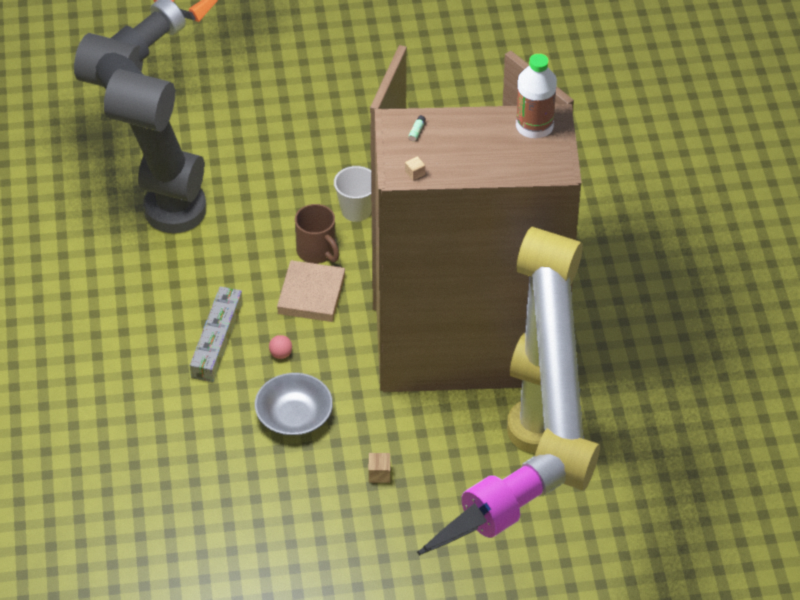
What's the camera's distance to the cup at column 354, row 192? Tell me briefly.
Looks like 4.53 m.

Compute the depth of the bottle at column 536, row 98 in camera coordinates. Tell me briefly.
Estimated at 3.84 m.

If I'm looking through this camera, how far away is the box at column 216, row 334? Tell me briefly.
Roughly 4.27 m.

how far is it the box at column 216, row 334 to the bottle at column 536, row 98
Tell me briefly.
Straight line: 0.81 m.

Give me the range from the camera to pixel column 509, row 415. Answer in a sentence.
Pixel column 509, row 415 sits about 4.16 m away.

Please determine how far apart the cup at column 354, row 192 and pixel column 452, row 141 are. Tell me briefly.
0.65 m

